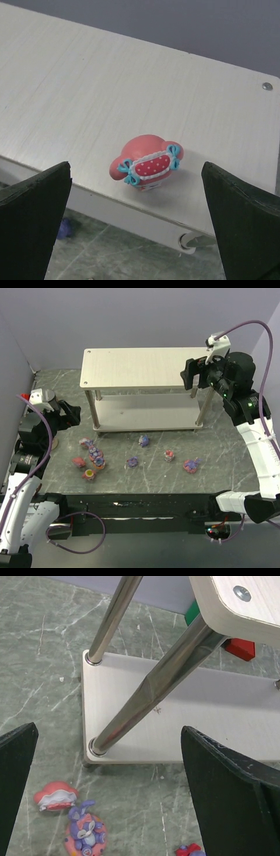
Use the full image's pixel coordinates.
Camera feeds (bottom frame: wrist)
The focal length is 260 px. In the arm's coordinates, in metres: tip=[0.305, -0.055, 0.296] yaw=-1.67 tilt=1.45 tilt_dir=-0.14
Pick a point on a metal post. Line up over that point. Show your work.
Metal post: pixel (151, 684)
Going straight down, the gripper lands at: (49, 800)
Error right in the image ≈ 0.051 m
Error up in the image ≈ 0.069 m
Image right, in the arm's axes = (cos(yaw), sin(yaw)) = (cos(-1.67), sin(-1.67)) = (-0.099, -0.995)
Image up, in the arm's axes = (-sin(yaw), cos(yaw)) = (0.995, -0.099)
Move = error right · image right + error up · image up = 0.051 · (-0.099, -0.995) + 0.069 · (0.995, -0.099) = (0.064, -0.058) m
Target = tip + move = (0.305, -0.055) + (0.064, -0.058) = (0.369, -0.113) m
Length of the move = √(0.064² + (-0.058)²) = 0.086 m
Lined up before the move (within 0.02 m)? 0.086 ≥ 0.02, so no
